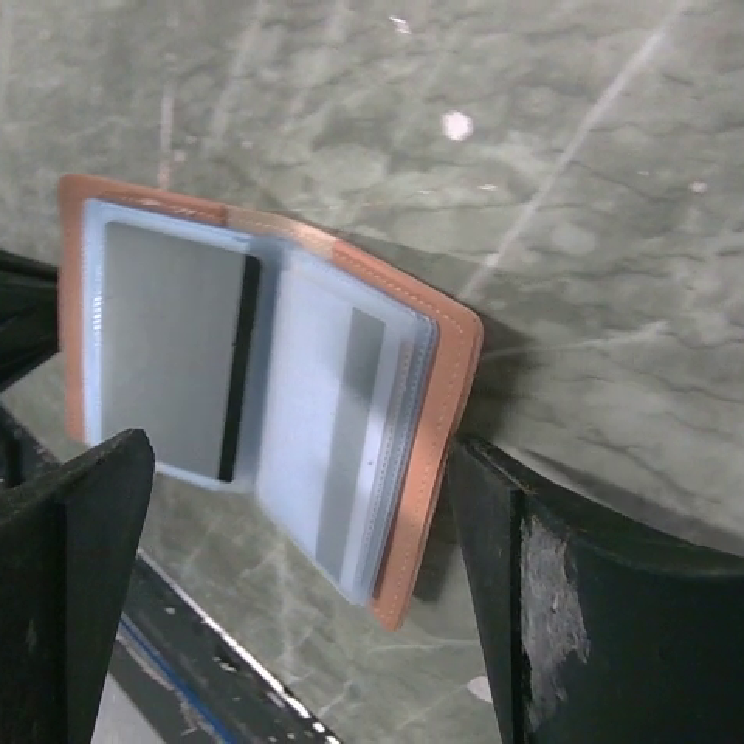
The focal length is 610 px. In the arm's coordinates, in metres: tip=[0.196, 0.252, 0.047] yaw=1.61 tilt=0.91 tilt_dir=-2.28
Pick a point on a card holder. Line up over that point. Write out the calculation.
Card holder: pixel (361, 357)
Where the gripper would land: (365, 412)
Error right in the picture ≈ -0.002 m
Error up in the picture ≈ 0.014 m
Picture right, in the arm's axes = (cos(yaw), sin(yaw)) = (cos(1.61), sin(1.61)) = (-0.039, 0.999)
Picture up, in the arm's axes = (-sin(yaw), cos(yaw)) = (-0.999, -0.039)
Move = error right * picture right + error up * picture up = -0.002 * (-0.039, 0.999) + 0.014 * (-0.999, -0.039) = (-0.014, -0.003) m
New position = tip + move = (0.196, 0.252) + (-0.014, -0.003) = (0.182, 0.249) m
Distance to move = sqrt((-0.014)^2 + (-0.003)^2) = 0.014 m
Lined up before moving (within 0.02 m)? 0.014 < 0.02, so yes
